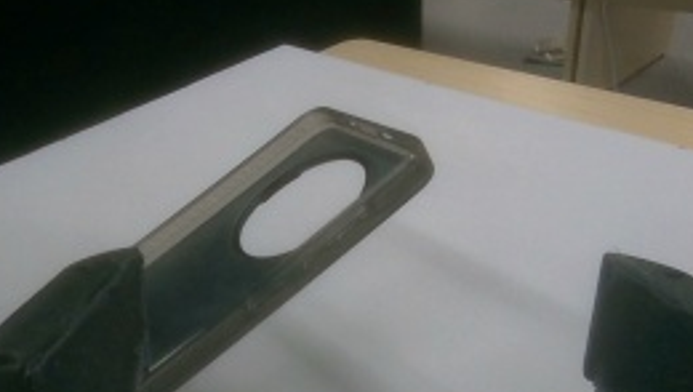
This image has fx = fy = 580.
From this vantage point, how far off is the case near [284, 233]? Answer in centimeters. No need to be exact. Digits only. 34
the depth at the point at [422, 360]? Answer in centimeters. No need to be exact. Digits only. 25
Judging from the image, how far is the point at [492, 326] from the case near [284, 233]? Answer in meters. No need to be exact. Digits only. 0.13
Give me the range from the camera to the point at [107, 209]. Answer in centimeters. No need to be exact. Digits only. 38
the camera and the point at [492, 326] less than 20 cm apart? No.
